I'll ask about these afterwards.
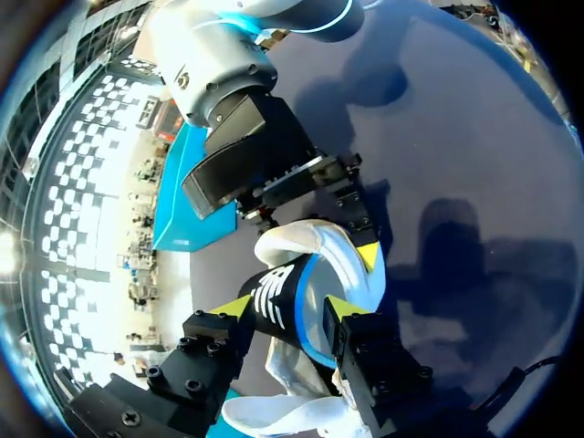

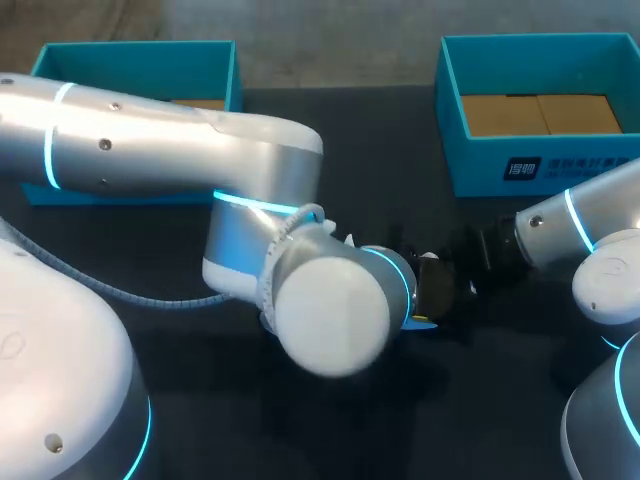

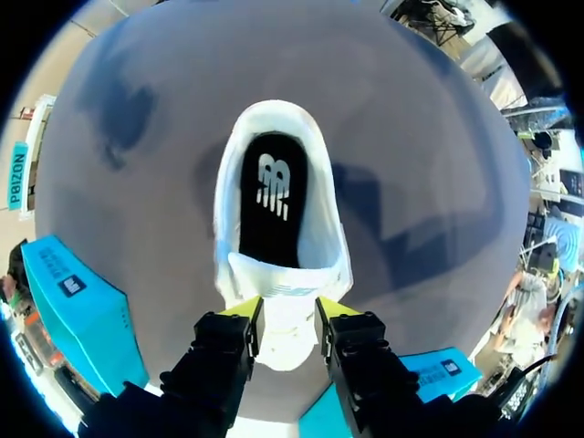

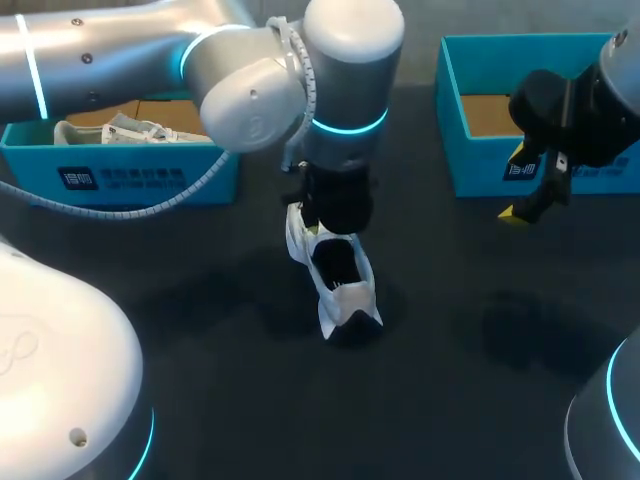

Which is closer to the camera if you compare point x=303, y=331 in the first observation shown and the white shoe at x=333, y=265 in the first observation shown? Point x=303, y=331 in the first observation shown
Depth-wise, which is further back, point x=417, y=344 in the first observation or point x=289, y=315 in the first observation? Point x=417, y=344 in the first observation
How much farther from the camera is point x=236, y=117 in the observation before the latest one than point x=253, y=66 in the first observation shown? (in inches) 3.4 in
